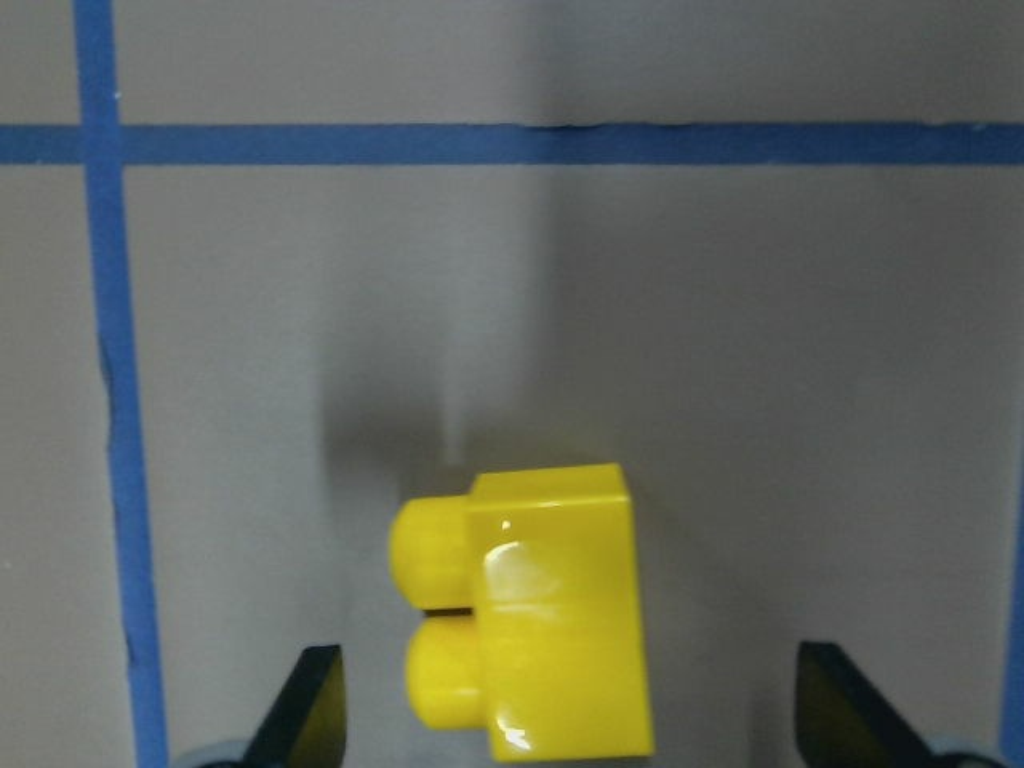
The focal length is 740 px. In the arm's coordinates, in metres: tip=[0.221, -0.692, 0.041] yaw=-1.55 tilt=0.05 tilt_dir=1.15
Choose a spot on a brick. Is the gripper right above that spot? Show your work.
Brick: at (538, 616)
Going straight down, the gripper lands at: (573, 641)
Offset right in the image ~ -0.007 m
Offset up in the image ~ 0.007 m
Image right, in the arm's axes = (cos(yaw), sin(yaw)) = (cos(-1.55), sin(-1.55)) = (0.021, -1.000)
Image up, in the arm's axes = (-sin(yaw), cos(yaw)) = (1.000, 0.021)
Move = offset right * image right + offset up * image up = -0.007 * (0.021, -1.000) + 0.007 * (1.000, 0.021) = (0.007, 0.007) m
New position = tip + move = (0.221, -0.692) + (0.007, 0.007) = (0.228, -0.685) m
Length of the move = sqrt(0.007**2 + 0.007**2) = 0.010 m
Lined up (within 0.02 m)? 0.010 < 0.02, so yes
